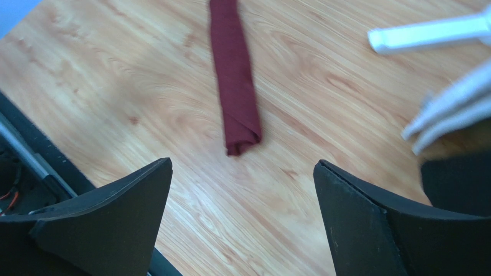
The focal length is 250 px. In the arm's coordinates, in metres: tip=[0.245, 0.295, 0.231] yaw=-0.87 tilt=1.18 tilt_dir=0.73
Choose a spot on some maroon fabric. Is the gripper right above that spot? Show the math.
Maroon fabric: at (229, 47)
Where the gripper would land: (258, 192)
Error right in the image: about -0.042 m
Error up in the image: about 0.238 m
Image right, in the arm's axes = (cos(yaw), sin(yaw)) = (cos(-0.87), sin(-0.87)) = (0.645, -0.764)
Image up, in the arm's axes = (-sin(yaw), cos(yaw)) = (0.764, 0.645)
Move = error right * image right + error up * image up = -0.042 * (0.645, -0.764) + 0.238 * (0.764, 0.645) = (0.155, 0.186) m
Goal = tip + move = (0.245, 0.295) + (0.155, 0.186) = (0.400, 0.481) m
Distance to move = sqrt(0.155^2 + 0.186^2) = 0.242 m
Lined up (within 0.02 m)? 0.242 >= 0.02, so no
